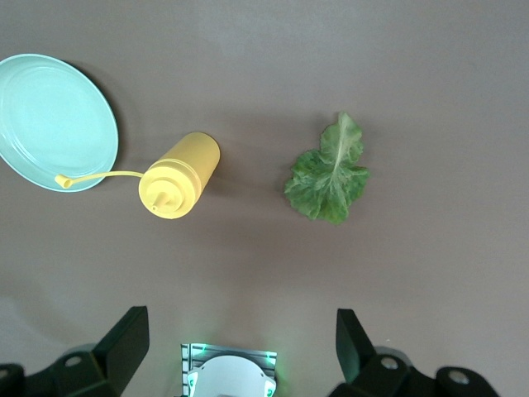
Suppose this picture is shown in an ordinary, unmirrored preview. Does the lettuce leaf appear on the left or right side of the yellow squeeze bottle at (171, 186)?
right
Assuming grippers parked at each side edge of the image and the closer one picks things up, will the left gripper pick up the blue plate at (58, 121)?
yes
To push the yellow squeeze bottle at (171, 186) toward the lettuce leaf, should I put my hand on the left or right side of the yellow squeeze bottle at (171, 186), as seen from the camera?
left
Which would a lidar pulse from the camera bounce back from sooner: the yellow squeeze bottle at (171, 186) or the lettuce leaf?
the yellow squeeze bottle
